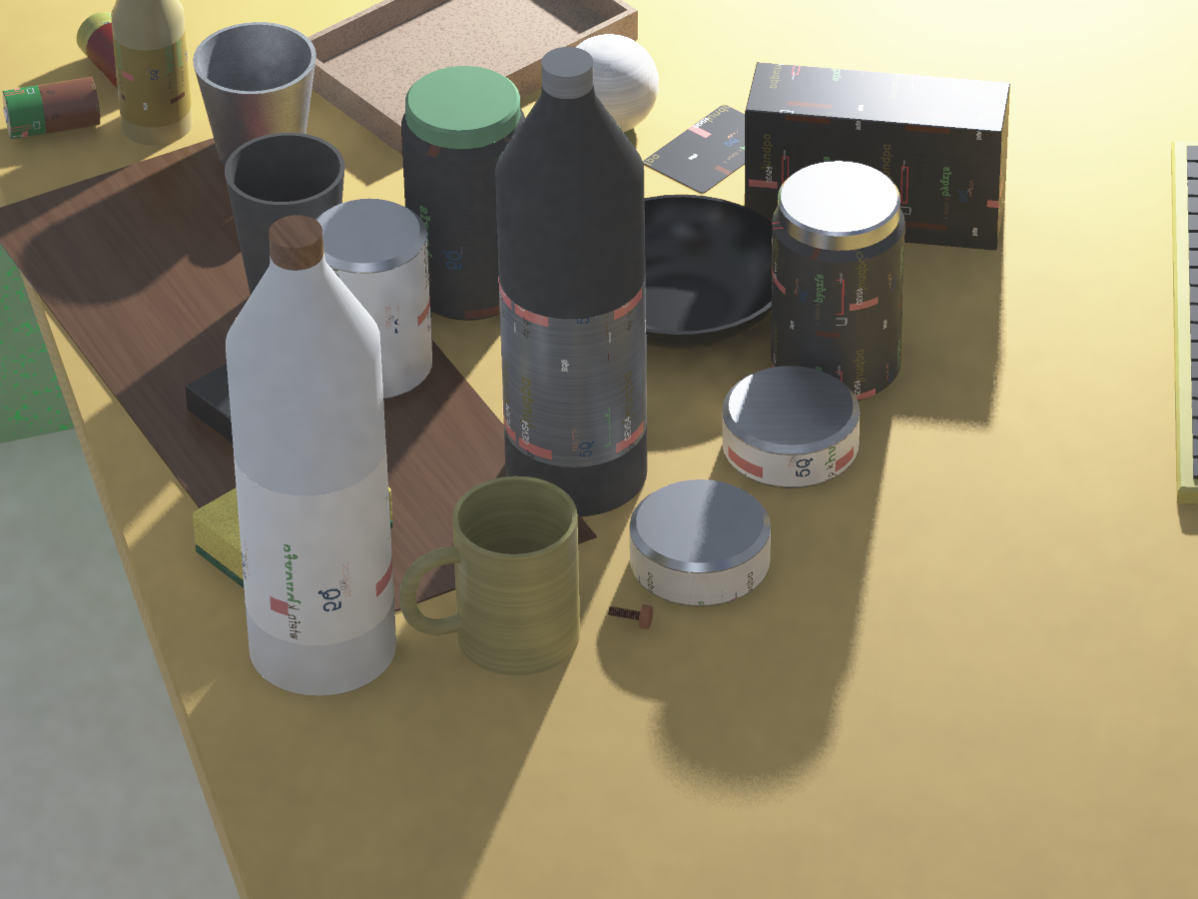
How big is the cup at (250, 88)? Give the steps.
Real span ≈ 7.6 cm
Opposite edges: (203, 102), (314, 71)
Span in pixels = sqrt((314 - 203)^2 + (102 - 71)^2) = 115 px
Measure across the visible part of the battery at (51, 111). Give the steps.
Real span ≈ 3.1 cm
Opposite edges: (47, 84), (54, 130)
Span in pixels = sqrt((54 - 47)^2 + (130 - 84)^2) = 47 px
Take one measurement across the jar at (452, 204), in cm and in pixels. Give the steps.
Real span ≈ 16.3 cm
Opposite edges: (438, 314), (470, 66)
Span in pixels = sqrt((470 - 438)^2 + (314 - 66)^2) = 250 px
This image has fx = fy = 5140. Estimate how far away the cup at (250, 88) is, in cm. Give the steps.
Distance = focal length * real span / span in pixels = 5140 * 7.6 / 115 = 339.7 cm
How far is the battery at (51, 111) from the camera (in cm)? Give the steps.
Distance = focal length * real span / span in pixels = 5140 * 3.1 / 47 = 339.0 cm
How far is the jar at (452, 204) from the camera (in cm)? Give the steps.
Distance = focal length * real span / span in pixels = 5140 * 16.3 / 250 = 335.1 cm
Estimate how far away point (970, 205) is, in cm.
333.0
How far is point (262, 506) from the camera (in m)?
2.948
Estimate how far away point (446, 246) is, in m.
3.259
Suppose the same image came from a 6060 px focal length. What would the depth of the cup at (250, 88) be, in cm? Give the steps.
Distance = focal length * real span / span in pixels = 6060 * 7.6 / 115 = 400.5 cm
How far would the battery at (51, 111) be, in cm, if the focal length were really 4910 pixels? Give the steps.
Distance = focal length * real span / span in pixels = 4910 * 3.1 / 47 = 323.9 cm
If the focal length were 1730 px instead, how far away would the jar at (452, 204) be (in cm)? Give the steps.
Distance = focal length * real span / span in pixels = 1730 * 16.3 / 250 = 112.8 cm
